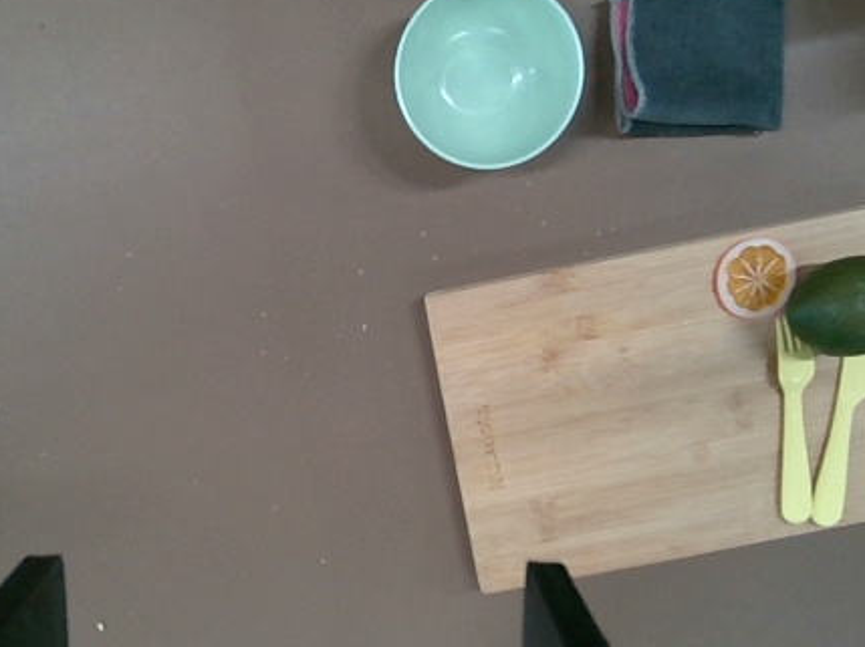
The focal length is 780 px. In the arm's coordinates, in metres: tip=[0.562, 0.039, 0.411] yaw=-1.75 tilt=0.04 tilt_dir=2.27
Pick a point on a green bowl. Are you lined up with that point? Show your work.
Green bowl: at (490, 69)
Spot straight below the gripper: (347, 295)
Error right in the picture ≈ 0.101 m
Error up in the picture ≈ 0.156 m
Picture right, in the arm's axes = (cos(yaw), sin(yaw)) = (cos(-1.75), sin(-1.75)) = (-0.178, -0.984)
Picture up, in the arm's axes = (-sin(yaw), cos(yaw)) = (0.984, -0.178)
Move = error right * picture right + error up * picture up = 0.101 * (-0.178, -0.984) + 0.156 * (0.984, -0.178) = (0.136, -0.127) m
Target = tip + move = (0.562, 0.039) + (0.136, -0.127) = (0.698, -0.088) m
Distance to move = sqrt(0.136^2 + (-0.127)^2) = 0.186 m
Lined up (within 0.02 m)? 0.186 >= 0.02, so no
